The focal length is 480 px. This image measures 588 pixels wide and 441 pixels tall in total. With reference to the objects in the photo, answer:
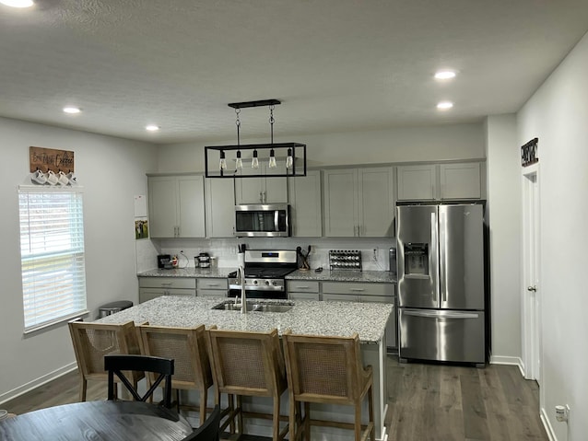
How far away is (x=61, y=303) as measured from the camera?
16.5 ft

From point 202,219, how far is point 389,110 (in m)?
3.02

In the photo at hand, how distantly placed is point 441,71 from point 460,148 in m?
2.60

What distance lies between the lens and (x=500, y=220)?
16.1 feet

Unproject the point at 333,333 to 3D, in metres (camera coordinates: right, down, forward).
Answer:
(0.26, 0.75, 3.18)

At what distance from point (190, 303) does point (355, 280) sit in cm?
197

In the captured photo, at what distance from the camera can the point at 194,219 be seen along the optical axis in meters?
6.43

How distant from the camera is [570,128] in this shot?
2.82 metres

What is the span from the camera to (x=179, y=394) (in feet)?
11.8

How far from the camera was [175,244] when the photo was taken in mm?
6782

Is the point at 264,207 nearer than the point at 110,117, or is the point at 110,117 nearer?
the point at 110,117

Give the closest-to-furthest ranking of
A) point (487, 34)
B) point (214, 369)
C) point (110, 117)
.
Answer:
point (487, 34) < point (214, 369) < point (110, 117)

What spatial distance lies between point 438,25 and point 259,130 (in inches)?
138

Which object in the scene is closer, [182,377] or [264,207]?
[182,377]

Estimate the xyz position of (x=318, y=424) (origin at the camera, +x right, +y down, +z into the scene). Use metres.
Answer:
(0.17, 1.39, 3.26)

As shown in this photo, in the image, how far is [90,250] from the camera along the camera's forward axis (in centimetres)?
541

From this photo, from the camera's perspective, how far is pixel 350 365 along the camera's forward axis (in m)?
2.82

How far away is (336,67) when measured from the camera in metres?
3.01

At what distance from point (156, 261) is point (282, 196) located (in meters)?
2.12

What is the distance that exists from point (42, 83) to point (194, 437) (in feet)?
8.58

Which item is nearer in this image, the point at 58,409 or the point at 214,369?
the point at 58,409

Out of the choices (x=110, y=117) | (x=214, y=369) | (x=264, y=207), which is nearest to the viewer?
(x=214, y=369)

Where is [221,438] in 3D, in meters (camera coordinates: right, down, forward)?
(-0.53, 1.59, 3.49)
